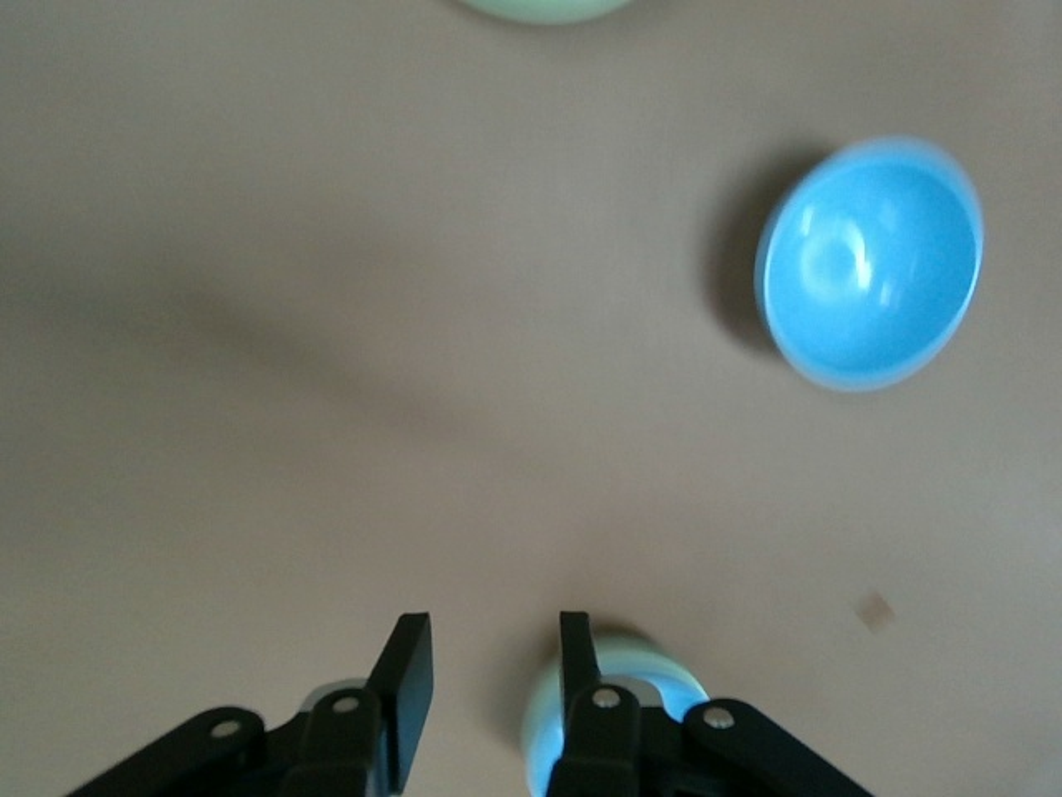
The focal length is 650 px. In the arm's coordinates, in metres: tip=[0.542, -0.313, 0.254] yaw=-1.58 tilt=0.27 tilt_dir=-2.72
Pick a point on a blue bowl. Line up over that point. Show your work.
Blue bowl: at (868, 261)
Going straight down, the gripper lands at: (470, 368)
Gap right in the picture: about 0.254 m
Gap up in the picture: about 0.061 m
Picture right, in the arm's axes = (cos(yaw), sin(yaw)) = (cos(-1.58), sin(-1.58)) = (-0.009, -1.000)
Picture up, in the arm's axes = (-sin(yaw), cos(yaw)) = (1.000, -0.009)
Move = gap right * picture right + gap up * picture up = 0.254 * (-0.009, -1.000) + 0.061 * (1.000, -0.009) = (0.059, -0.255) m
New position = tip + move = (0.542, -0.313) + (0.059, -0.255) = (0.601, -0.568) m
Distance to move = sqrt(0.059^2 + (-0.255)^2) = 0.262 m
Lined up before moving (within 0.02 m)? 0.262 >= 0.02, so no
